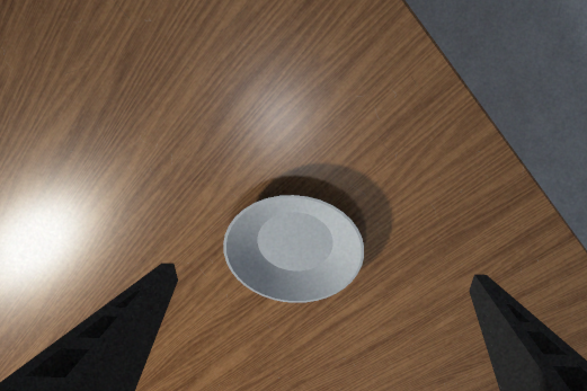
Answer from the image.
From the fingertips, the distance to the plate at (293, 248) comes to 29.5 cm.
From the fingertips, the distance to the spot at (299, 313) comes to 38.0 cm.
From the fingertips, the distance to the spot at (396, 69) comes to 24.4 cm.
